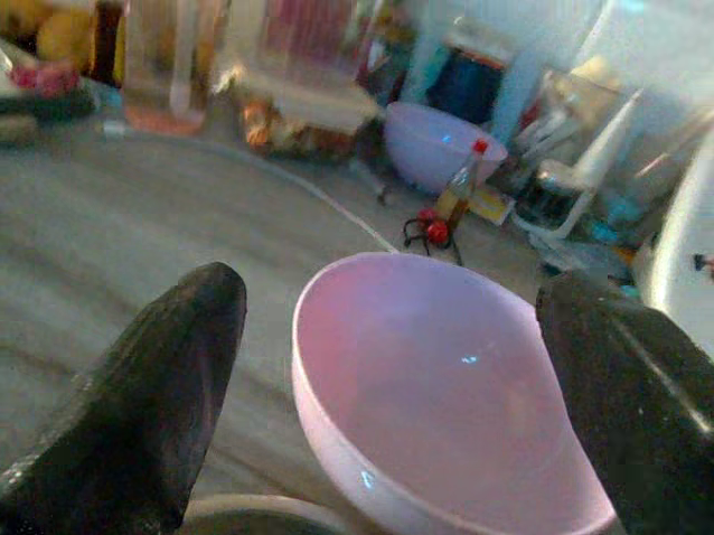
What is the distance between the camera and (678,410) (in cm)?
6.1

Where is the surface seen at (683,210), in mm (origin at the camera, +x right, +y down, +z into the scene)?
(208, -36, 286)

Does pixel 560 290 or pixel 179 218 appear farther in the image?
pixel 179 218

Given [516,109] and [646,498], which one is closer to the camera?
[646,498]

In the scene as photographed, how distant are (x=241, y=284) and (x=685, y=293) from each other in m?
0.29

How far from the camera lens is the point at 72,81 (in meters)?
0.41

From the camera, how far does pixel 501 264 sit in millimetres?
405

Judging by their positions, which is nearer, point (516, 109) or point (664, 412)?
point (664, 412)

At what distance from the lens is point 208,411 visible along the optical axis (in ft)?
0.26

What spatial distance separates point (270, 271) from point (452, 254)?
17.3 centimetres

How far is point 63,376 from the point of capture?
19.2 centimetres

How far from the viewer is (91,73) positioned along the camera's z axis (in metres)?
0.43

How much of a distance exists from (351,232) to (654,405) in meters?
0.32

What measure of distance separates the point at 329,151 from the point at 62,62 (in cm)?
25.7

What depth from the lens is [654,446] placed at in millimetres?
66

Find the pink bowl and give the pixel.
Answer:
(434, 414)

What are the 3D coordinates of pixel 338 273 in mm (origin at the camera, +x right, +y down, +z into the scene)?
(-9, 3, 212)

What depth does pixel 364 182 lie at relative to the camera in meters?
0.47
